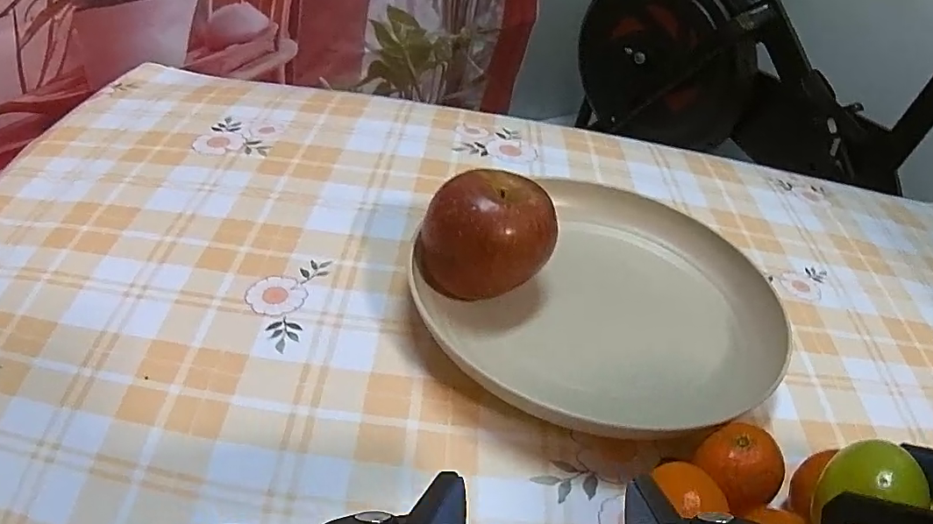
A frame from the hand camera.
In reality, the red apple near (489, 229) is 0.07 meters wide.
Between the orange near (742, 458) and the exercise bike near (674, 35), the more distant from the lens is the exercise bike.
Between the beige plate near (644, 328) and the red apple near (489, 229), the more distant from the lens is the beige plate.
